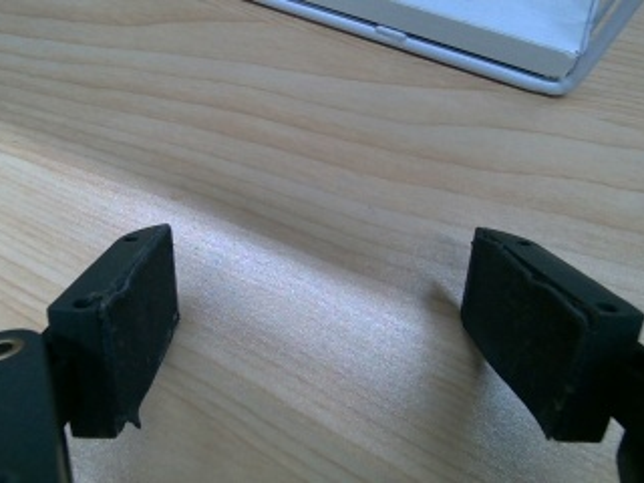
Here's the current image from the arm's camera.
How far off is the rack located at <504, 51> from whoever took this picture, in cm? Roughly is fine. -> Estimated at 14 cm.
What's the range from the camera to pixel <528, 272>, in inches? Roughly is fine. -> Around 3 in.
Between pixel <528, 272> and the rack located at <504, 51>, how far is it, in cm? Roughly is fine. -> About 9 cm.
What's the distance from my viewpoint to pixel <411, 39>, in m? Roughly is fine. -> The depth is 0.15 m.
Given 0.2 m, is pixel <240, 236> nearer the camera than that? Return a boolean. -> True
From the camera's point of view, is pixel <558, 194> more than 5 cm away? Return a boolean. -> True
